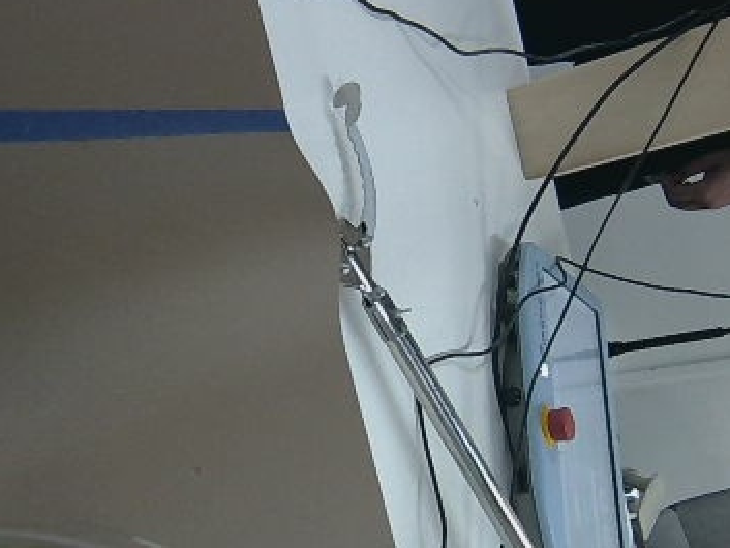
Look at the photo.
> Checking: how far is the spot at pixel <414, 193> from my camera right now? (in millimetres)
770
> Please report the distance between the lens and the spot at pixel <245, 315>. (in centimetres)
36.5
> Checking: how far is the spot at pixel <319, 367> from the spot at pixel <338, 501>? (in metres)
0.057
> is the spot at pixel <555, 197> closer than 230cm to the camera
yes
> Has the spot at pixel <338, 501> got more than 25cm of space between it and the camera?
yes
